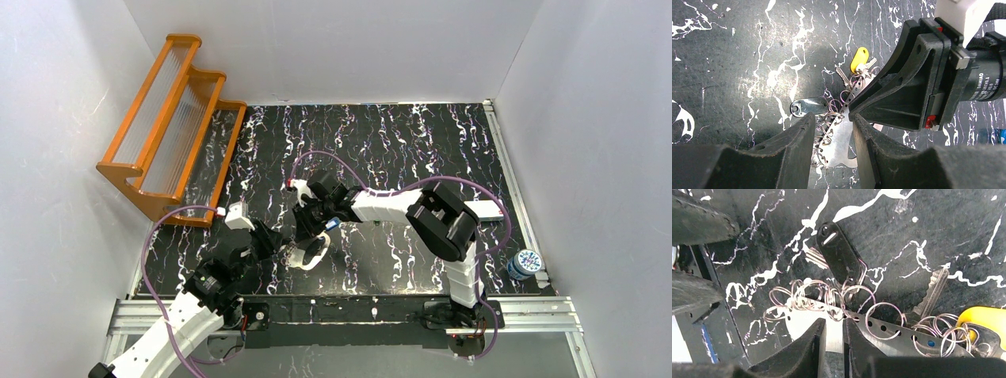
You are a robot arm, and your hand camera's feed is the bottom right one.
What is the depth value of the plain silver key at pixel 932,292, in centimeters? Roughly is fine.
14 centimeters.
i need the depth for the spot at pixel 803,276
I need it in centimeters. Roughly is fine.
19 centimeters.
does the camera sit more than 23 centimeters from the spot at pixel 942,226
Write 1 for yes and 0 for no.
0
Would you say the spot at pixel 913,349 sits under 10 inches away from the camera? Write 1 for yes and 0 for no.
1
